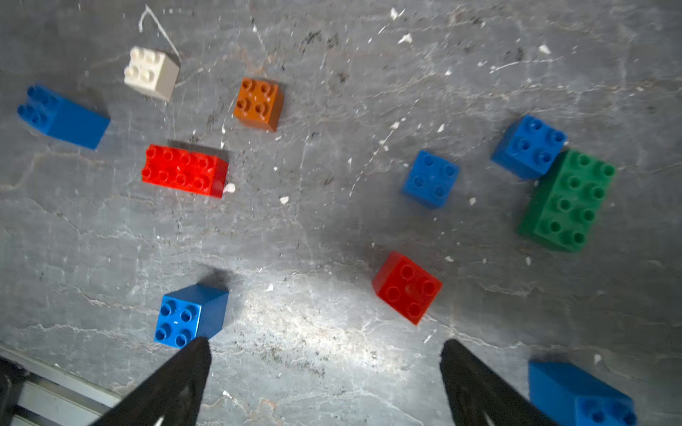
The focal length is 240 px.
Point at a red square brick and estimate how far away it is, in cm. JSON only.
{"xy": [407, 287], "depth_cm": 15.7}
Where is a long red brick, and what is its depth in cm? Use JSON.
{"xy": [184, 170], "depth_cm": 20.1}
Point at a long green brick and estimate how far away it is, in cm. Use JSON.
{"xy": [568, 201], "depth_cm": 16.5}
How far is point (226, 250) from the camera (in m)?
0.213
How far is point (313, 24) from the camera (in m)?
0.218
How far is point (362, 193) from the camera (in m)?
0.203
